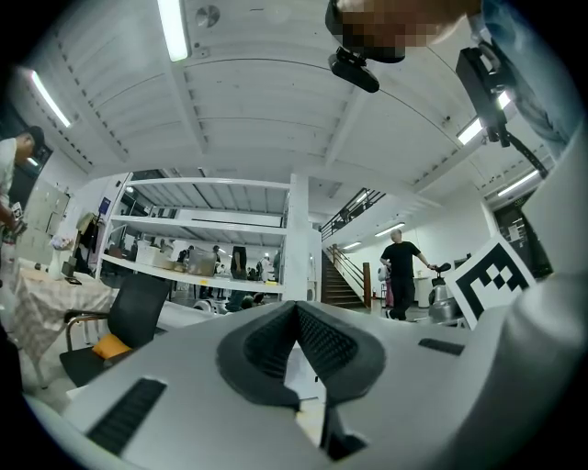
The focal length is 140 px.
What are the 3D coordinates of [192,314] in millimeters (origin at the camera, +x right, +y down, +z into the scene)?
(-969, 759, 1054)

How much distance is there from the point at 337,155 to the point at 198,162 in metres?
2.152

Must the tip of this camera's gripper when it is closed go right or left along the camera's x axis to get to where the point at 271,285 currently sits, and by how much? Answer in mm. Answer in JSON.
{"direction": "left", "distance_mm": 157}

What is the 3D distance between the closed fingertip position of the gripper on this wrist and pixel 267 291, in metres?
0.861

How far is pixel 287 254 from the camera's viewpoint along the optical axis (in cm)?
98.3

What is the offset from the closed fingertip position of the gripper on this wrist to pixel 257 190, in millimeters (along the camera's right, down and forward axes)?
(-342, -477, 1130)

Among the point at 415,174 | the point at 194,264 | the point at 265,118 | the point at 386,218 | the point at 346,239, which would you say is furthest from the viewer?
the point at 346,239

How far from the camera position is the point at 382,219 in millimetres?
3910

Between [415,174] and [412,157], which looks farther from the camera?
[415,174]

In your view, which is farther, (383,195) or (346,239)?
(346,239)

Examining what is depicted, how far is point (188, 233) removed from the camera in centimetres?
120.8

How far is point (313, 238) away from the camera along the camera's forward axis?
3.742m

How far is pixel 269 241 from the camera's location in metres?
1.387

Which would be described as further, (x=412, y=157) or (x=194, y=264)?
(x=412, y=157)

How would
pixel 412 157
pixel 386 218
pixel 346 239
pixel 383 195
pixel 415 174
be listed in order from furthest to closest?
pixel 346 239 → pixel 386 218 → pixel 383 195 → pixel 415 174 → pixel 412 157

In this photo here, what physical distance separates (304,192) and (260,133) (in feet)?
3.402

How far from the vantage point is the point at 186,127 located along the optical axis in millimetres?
1197

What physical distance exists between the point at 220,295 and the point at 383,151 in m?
5.113

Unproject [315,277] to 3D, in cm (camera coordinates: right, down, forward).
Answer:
(55.6, 106.1, 337.7)

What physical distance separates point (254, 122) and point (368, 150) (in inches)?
64.61

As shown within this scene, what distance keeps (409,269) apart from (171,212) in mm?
7358

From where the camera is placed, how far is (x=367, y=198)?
3937mm

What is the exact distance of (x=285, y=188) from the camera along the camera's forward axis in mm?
1157

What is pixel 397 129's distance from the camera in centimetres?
130.3

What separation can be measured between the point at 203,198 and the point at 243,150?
104.0 cm

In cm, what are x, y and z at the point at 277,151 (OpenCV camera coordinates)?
(-24.8, -128.0, 189.6)

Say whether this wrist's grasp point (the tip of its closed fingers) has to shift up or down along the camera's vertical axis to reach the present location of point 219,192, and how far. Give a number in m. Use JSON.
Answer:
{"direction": "up", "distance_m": 0.488}
